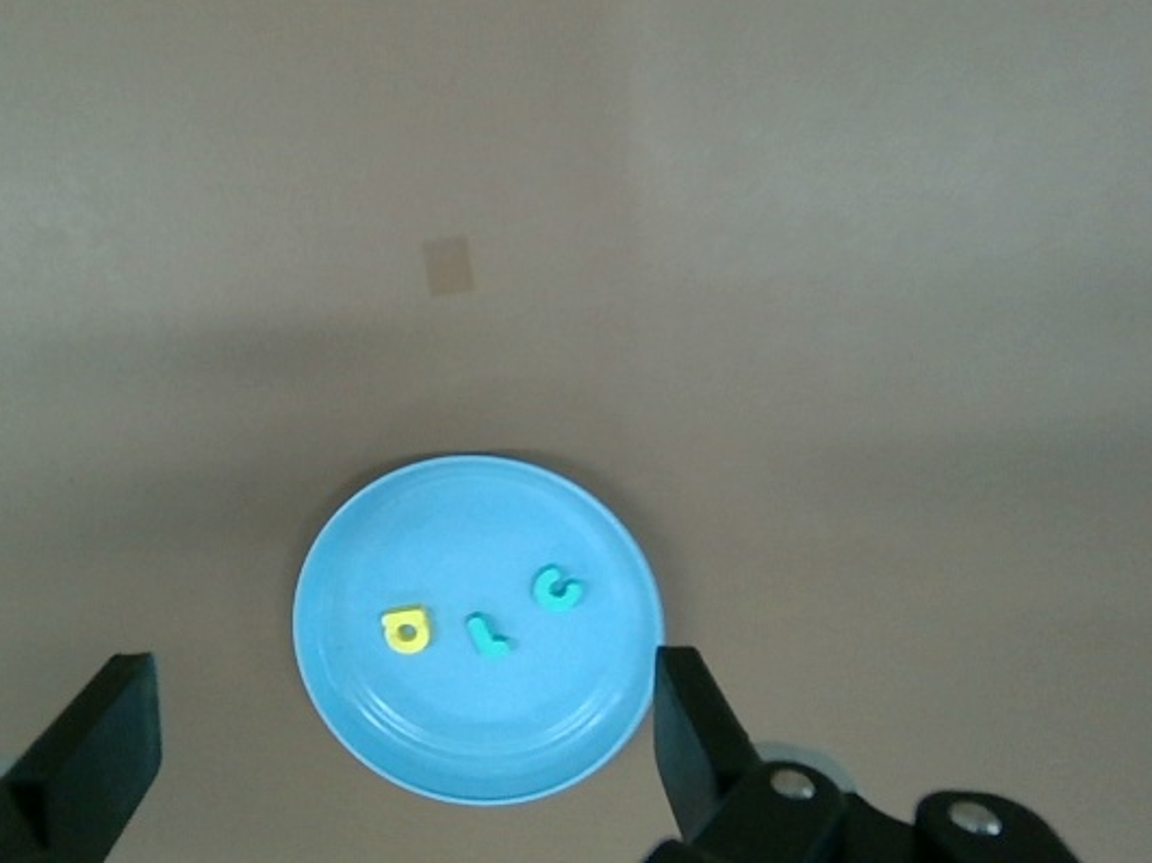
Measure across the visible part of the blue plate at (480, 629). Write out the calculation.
True span ~ 19.6 cm
Opposite edges: (441, 798), (511, 460)
Apparent span = sqrt((511 - 441)**2 + (798 - 460)**2) = 345 px
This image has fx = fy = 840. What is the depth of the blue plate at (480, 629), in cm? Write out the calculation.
Distance = focal length * true span / apparent span = 840 * 19.6 / 345 = 47.7 cm
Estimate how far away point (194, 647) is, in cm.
49.0
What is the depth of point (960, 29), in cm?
41.1
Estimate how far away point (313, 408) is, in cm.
46.6
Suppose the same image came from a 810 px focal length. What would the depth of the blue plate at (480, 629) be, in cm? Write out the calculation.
Distance = focal length * true span / apparent span = 810 * 19.6 / 345 = 46.0 cm
